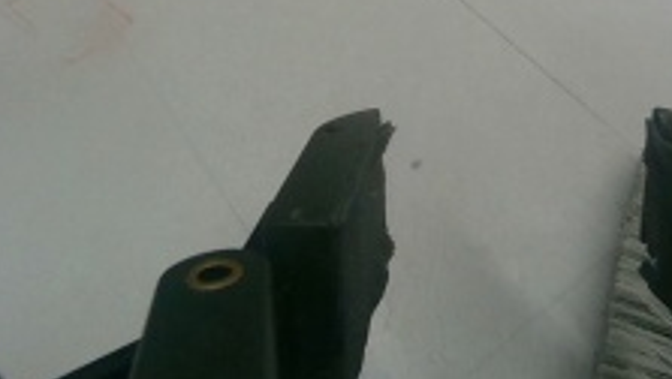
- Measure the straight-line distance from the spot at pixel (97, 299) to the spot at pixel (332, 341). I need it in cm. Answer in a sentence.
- The distance separating the spot at pixel (97, 299) and the spot at pixel (332, 341) is roughly 11.2 cm.
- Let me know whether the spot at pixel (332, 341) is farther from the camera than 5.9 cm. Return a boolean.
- True
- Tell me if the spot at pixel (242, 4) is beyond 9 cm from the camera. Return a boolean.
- True
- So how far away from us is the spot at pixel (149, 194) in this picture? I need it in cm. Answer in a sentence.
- From the viewpoint of this photo, the spot at pixel (149, 194) is 18.5 cm away.
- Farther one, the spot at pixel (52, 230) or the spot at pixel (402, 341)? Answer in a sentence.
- Between the spot at pixel (52, 230) and the spot at pixel (402, 341), the one lying at greater depth is the spot at pixel (52, 230).
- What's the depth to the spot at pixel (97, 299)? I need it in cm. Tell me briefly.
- The depth of the spot at pixel (97, 299) is 17.3 cm.
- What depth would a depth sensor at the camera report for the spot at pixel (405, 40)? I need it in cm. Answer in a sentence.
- The estimated depth of the spot at pixel (405, 40) from the camera is 19.6 cm.
